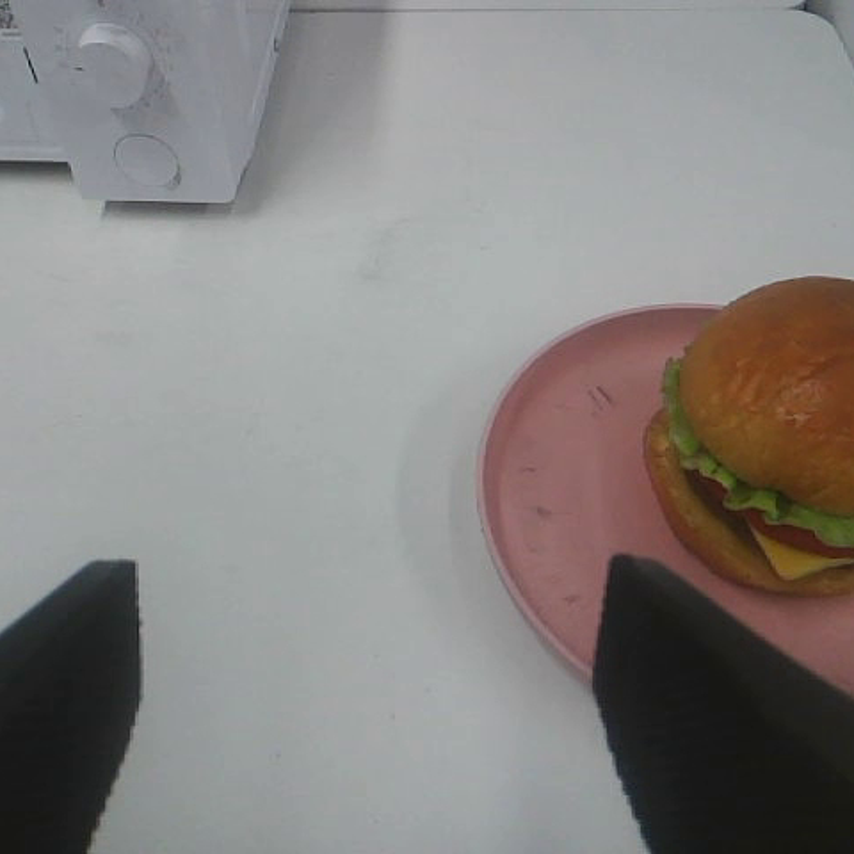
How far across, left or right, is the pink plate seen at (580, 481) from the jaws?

right: 3.9 inches

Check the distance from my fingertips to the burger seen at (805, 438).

8.6 inches

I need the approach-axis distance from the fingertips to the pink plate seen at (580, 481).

9.7 inches

